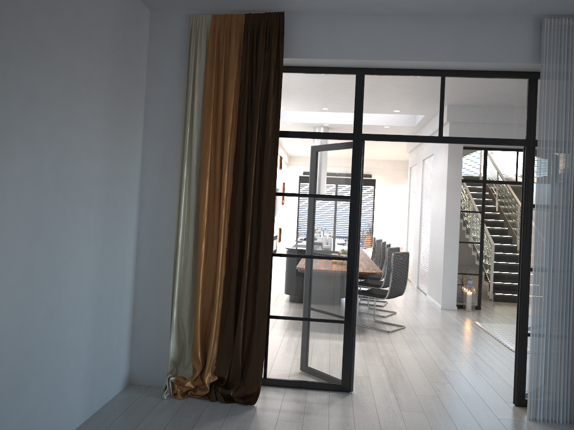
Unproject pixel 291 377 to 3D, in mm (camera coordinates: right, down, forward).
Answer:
(35, 1466, 4155)

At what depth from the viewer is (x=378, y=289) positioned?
6.86 meters

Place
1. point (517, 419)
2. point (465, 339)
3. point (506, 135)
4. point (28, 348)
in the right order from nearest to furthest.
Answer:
1. point (28, 348)
2. point (517, 419)
3. point (506, 135)
4. point (465, 339)

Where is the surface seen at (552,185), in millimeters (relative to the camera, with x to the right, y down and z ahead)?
(2008, -128, 3752)

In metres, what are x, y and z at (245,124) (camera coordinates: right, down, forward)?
(-0.32, -0.61, 3.92)

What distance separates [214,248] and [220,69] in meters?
1.44

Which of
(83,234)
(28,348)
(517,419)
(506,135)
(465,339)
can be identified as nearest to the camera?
(28,348)

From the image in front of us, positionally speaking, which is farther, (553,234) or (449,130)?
(449,130)

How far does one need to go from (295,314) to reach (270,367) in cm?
49

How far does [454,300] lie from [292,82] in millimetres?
5410

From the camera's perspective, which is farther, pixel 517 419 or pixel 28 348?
pixel 517 419

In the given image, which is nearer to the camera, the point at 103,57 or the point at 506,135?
the point at 103,57

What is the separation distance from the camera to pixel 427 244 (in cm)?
962

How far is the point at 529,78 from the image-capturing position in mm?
4030

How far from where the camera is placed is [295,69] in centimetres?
420

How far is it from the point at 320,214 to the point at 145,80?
5.97 ft

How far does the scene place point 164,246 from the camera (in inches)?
160

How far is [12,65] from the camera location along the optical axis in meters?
2.41

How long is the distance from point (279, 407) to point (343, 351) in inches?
28.2

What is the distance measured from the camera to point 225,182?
390 cm

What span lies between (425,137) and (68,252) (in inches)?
111

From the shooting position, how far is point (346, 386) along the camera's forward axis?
4104 mm

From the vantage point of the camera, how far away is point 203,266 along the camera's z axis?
3891mm
